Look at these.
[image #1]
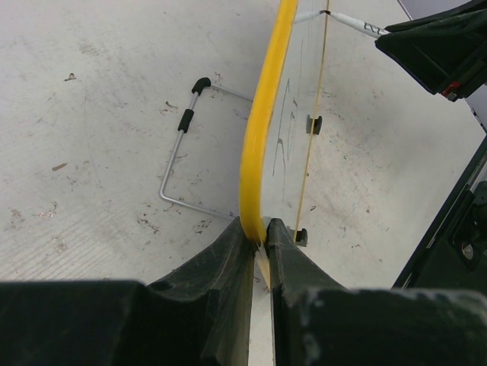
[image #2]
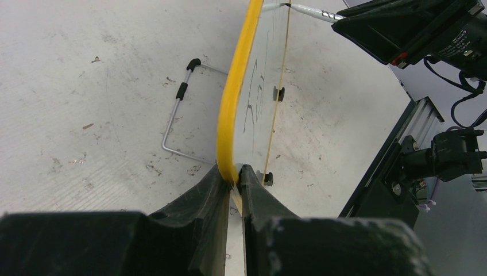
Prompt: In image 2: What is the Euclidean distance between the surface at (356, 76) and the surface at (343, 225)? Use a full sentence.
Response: distance from the surface at (356, 76) to the surface at (343, 225) is roughly 25.1 inches

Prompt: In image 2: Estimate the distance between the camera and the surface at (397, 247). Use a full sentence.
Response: Relative to the camera, the surface at (397, 247) sits at a depth of 1.3 inches.

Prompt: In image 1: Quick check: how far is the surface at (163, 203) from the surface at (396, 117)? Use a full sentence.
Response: A string stretched from the surface at (163, 203) to the surface at (396, 117) would measure 16.6 inches.

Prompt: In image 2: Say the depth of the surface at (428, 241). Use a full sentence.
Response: As far as I can tell, the surface at (428, 241) is 21.4 inches from the camera.

